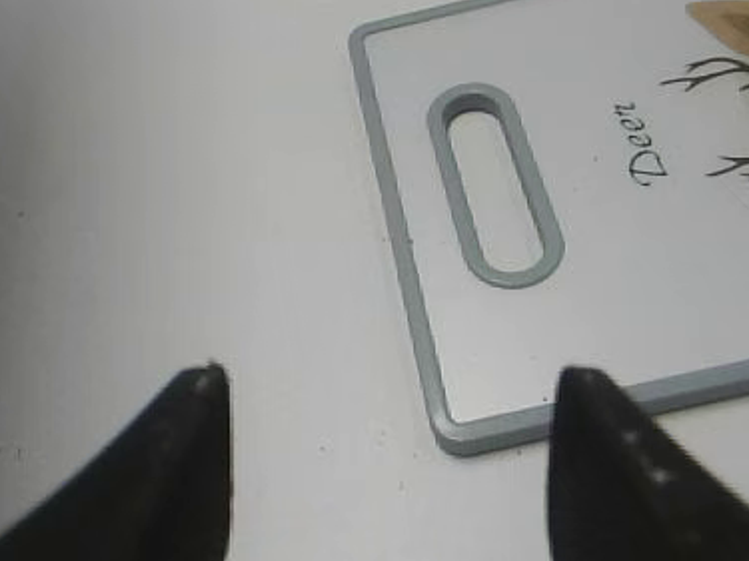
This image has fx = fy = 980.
Query: What's the approach-axis offset to the board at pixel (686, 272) from the fingertips in m? Tell me briefly.
Result: Around 0.231m forward.
Query: Looking at the gripper, is the board off to its left or its right? Tell me briefly.
Result: For the board, it's right.
